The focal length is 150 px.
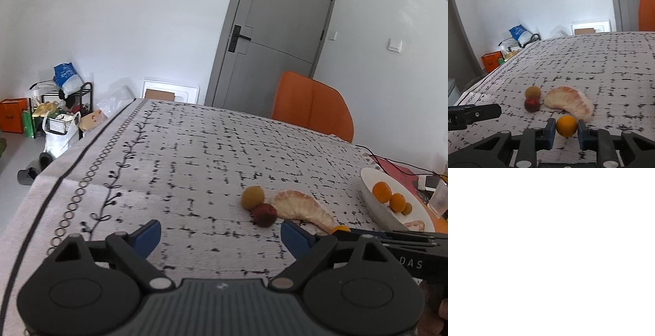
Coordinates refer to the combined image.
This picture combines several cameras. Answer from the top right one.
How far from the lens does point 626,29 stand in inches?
55.97

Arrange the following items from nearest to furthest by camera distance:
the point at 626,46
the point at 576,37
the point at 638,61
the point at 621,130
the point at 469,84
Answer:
the point at 621,130 < the point at 638,61 < the point at 626,46 < the point at 576,37 < the point at 469,84

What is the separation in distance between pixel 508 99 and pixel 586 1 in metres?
1.576

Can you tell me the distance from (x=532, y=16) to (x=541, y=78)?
69.51 inches

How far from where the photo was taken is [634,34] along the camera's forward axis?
1.306 ft

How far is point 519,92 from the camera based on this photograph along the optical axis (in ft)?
0.957

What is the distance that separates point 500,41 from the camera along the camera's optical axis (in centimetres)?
223.9

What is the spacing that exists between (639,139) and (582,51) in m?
0.320

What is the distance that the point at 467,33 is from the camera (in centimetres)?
239.9

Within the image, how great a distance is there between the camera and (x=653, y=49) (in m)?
0.281

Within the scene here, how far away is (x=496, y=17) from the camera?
2.006 m

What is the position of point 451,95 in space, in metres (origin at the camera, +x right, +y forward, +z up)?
(-1.063, 1.297, -0.109)

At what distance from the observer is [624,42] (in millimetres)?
354

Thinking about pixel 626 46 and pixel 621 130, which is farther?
pixel 626 46

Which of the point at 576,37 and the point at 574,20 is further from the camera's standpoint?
the point at 574,20

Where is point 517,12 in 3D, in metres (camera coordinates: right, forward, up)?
(-0.488, 1.856, 0.982)
